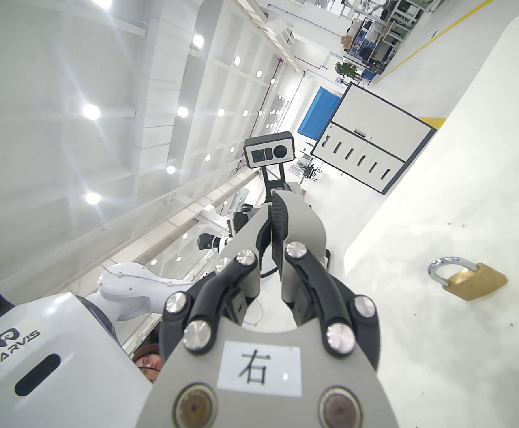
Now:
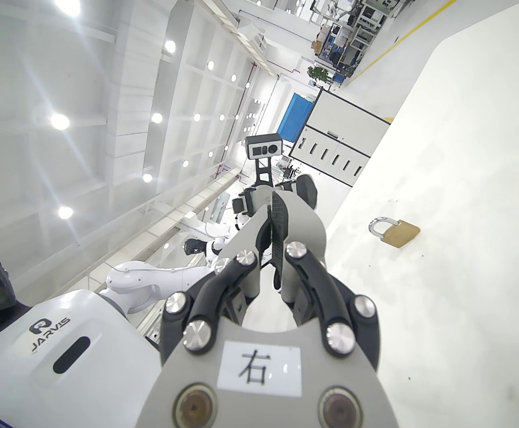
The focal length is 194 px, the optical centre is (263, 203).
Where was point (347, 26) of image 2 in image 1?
[380, 21]
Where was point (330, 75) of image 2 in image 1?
[359, 72]
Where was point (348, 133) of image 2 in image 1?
[377, 133]
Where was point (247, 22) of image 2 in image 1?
[276, 16]
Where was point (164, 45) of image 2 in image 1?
[193, 40]
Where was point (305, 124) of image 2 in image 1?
[331, 120]
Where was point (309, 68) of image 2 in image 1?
[338, 64]
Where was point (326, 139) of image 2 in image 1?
[352, 137]
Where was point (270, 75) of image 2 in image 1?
[296, 71]
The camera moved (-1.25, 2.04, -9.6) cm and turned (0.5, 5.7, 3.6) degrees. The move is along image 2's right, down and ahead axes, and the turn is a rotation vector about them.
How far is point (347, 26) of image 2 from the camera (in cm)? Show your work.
Same point in image 1: (380, 21)
Lens distortion: too large to triangulate
Depth ≈ 475.9 cm
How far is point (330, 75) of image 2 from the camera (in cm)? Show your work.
Same point in image 1: (359, 72)
Lens distortion: small
Corrected for the turn = (359, 72) rotated by (-0.5, -5.7, -3.6) degrees = (328, 75)
Parallax in x = 328 - 330 = -2 px, too small to triangulate
Depth ≈ 578.4 cm
